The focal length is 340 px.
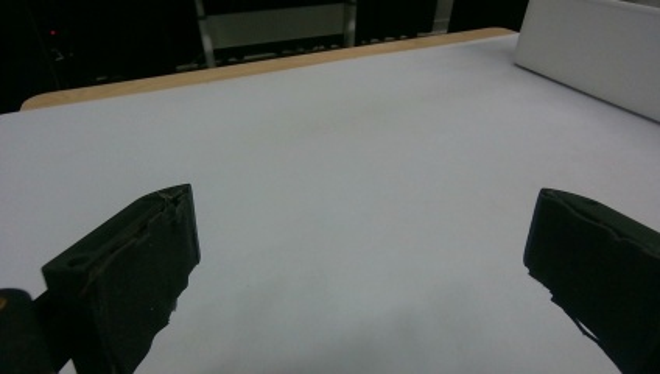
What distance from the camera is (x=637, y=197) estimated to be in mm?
251

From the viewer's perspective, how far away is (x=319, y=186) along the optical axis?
0.831 feet

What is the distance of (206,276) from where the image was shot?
0.622ft

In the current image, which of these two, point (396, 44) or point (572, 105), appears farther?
point (396, 44)

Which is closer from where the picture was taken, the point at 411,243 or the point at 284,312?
the point at 284,312

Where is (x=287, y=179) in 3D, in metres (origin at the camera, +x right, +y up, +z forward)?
(-0.033, 0.006, 0.258)

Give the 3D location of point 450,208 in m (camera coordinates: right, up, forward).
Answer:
(0.085, -0.014, 0.237)

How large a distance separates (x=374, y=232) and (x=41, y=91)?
54.68 inches

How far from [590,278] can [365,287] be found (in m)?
0.123

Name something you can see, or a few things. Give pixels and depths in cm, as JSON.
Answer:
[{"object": "white tray", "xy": [592, 53], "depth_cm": 36.7}]

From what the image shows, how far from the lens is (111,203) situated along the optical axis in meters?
0.234

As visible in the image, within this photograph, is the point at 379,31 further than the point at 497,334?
Yes

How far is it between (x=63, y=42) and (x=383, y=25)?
188.0 centimetres

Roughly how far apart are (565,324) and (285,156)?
0.703ft

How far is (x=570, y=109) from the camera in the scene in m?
0.360

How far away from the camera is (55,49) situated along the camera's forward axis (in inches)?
55.06

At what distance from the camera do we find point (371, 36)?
2399 millimetres

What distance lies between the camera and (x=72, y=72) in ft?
4.553
